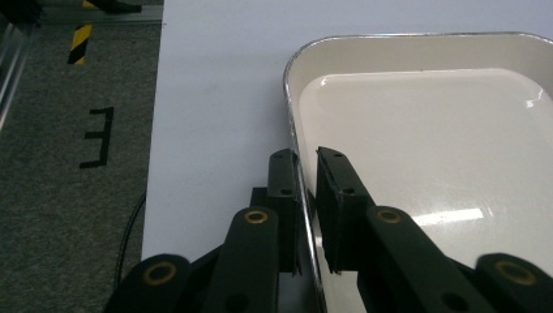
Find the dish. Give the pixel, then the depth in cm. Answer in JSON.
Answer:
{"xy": [423, 131], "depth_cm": 13.0}

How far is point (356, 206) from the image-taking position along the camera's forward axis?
0.069 meters

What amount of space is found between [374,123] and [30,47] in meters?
1.214

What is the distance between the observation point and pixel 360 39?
0.428ft

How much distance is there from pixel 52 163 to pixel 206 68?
33.19 inches

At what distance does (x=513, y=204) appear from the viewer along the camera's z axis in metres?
0.116

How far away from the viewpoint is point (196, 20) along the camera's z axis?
15.4cm

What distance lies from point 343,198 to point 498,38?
0.136m

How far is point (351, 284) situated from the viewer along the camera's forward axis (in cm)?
9.7

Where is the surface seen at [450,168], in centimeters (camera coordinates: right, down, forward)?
(7.6, 0.6, 12.2)

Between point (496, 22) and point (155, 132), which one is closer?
point (155, 132)

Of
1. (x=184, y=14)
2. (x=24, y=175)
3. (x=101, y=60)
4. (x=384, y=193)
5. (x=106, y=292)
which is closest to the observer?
(x=384, y=193)

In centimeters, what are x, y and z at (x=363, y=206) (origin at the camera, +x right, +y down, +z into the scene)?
(2.1, 1.2, 6.9)

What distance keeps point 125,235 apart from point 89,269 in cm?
10.3

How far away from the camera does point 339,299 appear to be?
0.096 m

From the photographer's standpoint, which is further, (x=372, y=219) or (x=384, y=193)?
(x=384, y=193)

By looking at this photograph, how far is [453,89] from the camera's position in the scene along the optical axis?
0.144 meters

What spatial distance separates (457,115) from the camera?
0.446 feet
